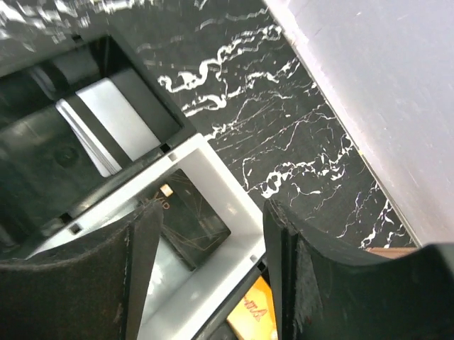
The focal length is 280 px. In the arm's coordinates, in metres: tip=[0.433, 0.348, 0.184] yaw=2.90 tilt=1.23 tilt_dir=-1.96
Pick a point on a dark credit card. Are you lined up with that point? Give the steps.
Dark credit card: pixel (186, 225)
Going straight down, the gripper lands at: (155, 233)
Offset right in the picture ≈ 0.028 m
Offset up in the picture ≈ 0.008 m
Picture right, in the arm's axes = (cos(yaw), sin(yaw)) = (cos(2.90), sin(2.90)) = (-0.971, 0.239)
Picture up, in the arm's axes = (-sin(yaw), cos(yaw)) = (-0.239, -0.971)
Move = offset right × picture right + offset up × picture up = 0.028 × (-0.971, 0.239) + 0.008 × (-0.239, -0.971) = (-0.029, -0.001) m
Goal = tip + move = (0.433, 0.348) + (-0.029, -0.001) = (0.404, 0.347) m
Length of the move = √((-0.029)² + (-0.001)²) = 0.029 m
Lined up (within 0.02 m)? 0.029 ≥ 0.02, so no
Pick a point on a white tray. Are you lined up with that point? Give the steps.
White tray: pixel (234, 195)
Going straight down, the gripper lands at: (155, 233)
Offset right in the picture ≈ 0.055 m
Offset up in the picture ≈ 0.029 m
Picture right, in the arm's axes = (cos(yaw), sin(yaw)) = (cos(2.90), sin(2.90)) = (-0.971, 0.239)
Picture up, in the arm's axes = (-sin(yaw), cos(yaw)) = (-0.239, -0.971)
Move = offset right × picture right + offset up × picture up = 0.055 × (-0.971, 0.239) + 0.029 × (-0.239, -0.971) = (-0.060, -0.015) m
Goal = tip + move = (0.433, 0.348) + (-0.060, -0.015) = (0.373, 0.333) m
Length of the move = √((-0.060)² + (-0.015)²) = 0.062 m
Lined up (within 0.02 m)? 0.062 ≥ 0.02, so no
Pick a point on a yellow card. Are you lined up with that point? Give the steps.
Yellow card: pixel (248, 322)
Going straight down, the gripper lands at: (155, 233)
Offset right in the picture ≈ 0.099 m
Offset up in the picture ≈ -0.089 m
Picture right, in the arm's axes = (cos(yaw), sin(yaw)) = (cos(2.90), sin(2.90)) = (-0.971, 0.239)
Picture up, in the arm's axes = (-sin(yaw), cos(yaw)) = (-0.239, -0.971)
Move = offset right × picture right + offset up × picture up = 0.099 × (-0.971, 0.239) + (-0.089) × (-0.239, -0.971) = (-0.075, 0.110) m
Goal = tip + move = (0.433, 0.348) + (-0.075, 0.110) = (0.358, 0.458) m
Length of the move = √((-0.075)² + 0.110²) = 0.133 m
Lined up (within 0.02 m)? 0.133 ≥ 0.02, so no
